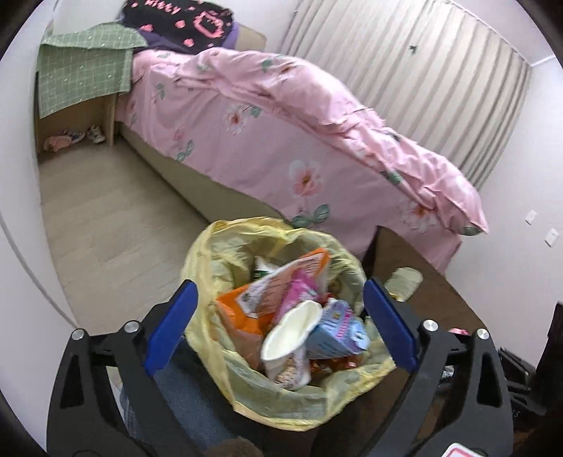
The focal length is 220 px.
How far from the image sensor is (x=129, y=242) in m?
0.721

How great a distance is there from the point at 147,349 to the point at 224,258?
16.4cm

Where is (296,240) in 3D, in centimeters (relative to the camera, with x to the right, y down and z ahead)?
(2.3, 2.2, 29.7)

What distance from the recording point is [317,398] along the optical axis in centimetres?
14.3

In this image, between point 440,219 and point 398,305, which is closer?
point 398,305

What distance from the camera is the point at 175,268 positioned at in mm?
741

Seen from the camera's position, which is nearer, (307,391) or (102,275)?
(307,391)

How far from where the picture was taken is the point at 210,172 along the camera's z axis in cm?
77.1

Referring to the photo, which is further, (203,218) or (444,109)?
(444,109)

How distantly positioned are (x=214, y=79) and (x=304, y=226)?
2.010 ft

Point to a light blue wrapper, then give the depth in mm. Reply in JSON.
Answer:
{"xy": [338, 334], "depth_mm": 188}

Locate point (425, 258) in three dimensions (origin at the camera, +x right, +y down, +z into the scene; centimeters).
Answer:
(39.9, 9.1, 48.5)

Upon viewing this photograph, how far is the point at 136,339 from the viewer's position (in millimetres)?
58

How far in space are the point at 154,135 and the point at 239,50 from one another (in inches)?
55.15

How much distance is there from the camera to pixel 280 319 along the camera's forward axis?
19.0 cm

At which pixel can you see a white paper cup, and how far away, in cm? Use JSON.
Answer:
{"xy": [292, 345], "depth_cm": 16.8}

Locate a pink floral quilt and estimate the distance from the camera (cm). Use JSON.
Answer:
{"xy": [299, 116], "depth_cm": 51.8}

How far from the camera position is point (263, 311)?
0.192 metres

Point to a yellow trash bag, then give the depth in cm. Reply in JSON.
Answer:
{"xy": [225, 267], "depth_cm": 21.6}

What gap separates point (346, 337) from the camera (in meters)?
0.189

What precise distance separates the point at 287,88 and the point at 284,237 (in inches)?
16.98
